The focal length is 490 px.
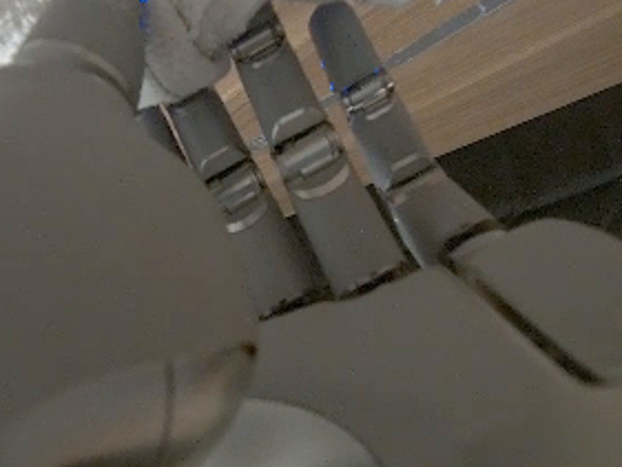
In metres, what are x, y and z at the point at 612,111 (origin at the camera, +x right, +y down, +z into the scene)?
(0.256, -0.100, 0.473)

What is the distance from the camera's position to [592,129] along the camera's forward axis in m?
0.482

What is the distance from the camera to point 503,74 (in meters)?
0.377

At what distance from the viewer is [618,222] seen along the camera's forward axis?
47.3 cm

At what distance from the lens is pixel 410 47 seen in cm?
29.7

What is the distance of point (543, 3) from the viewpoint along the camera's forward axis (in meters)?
0.291

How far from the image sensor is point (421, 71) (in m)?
0.337

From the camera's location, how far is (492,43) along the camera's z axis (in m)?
0.321

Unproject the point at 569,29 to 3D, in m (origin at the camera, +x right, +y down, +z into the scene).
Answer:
(0.158, -0.118, 0.331)

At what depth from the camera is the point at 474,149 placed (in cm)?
54.8

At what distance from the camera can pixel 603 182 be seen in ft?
1.573

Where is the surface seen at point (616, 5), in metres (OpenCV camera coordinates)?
(0.175, -0.125, 0.314)
